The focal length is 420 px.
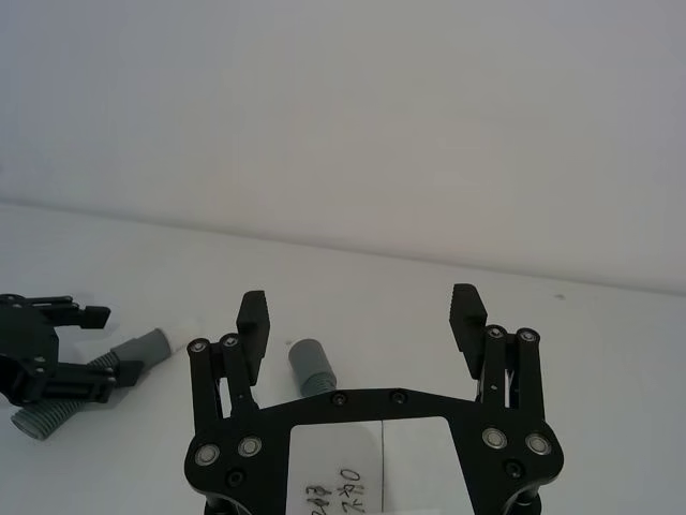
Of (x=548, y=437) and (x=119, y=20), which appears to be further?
(x=119, y=20)

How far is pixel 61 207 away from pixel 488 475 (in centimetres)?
56.1

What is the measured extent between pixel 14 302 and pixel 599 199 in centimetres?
46.2

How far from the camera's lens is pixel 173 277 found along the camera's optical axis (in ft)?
1.307

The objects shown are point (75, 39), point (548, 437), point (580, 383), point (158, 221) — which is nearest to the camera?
point (548, 437)

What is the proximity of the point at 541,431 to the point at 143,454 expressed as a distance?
239 millimetres

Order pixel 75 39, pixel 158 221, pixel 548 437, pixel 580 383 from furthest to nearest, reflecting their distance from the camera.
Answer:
1. pixel 158 221
2. pixel 75 39
3. pixel 580 383
4. pixel 548 437

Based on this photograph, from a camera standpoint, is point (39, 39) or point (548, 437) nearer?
point (548, 437)

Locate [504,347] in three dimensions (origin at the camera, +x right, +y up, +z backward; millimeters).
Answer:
(55, -31, -145)

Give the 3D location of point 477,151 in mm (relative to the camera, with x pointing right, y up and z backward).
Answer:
(117, 93, -372)

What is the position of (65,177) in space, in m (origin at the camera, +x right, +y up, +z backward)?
(-0.320, 0.091, -0.478)

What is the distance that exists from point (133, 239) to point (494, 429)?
17.14 inches

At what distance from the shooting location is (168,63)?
1.263 ft

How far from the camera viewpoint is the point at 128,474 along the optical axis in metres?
0.243

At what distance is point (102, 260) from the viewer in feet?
1.363

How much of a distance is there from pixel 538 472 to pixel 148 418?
25.3 centimetres

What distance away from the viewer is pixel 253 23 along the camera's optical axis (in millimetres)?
350

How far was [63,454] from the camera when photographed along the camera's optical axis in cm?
25.2

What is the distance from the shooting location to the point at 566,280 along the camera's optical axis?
1.379 feet

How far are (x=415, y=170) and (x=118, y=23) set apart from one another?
0.299 m

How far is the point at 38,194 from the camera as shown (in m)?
0.498

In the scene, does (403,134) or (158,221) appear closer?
(403,134)

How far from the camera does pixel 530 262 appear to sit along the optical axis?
42.0 centimetres
